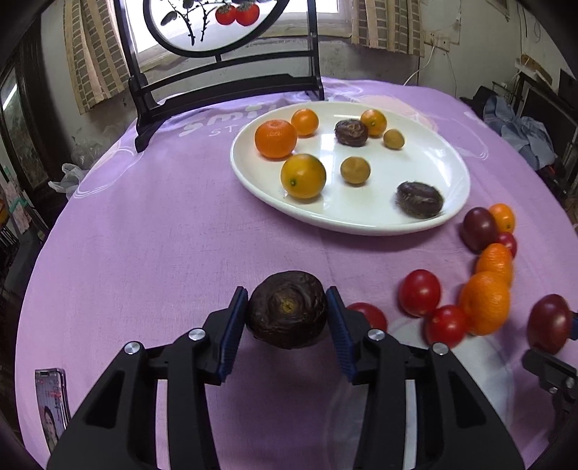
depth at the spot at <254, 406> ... 10.3 centimeters.
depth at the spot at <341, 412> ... 9.7 centimeters.
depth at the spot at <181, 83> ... 76.4 centimeters.
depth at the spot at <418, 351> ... 7.0 centimeters.
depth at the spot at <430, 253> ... 15.4 centimeters.
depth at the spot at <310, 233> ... 17.6 centimeters.
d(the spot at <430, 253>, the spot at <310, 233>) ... 10.4 centimeters.
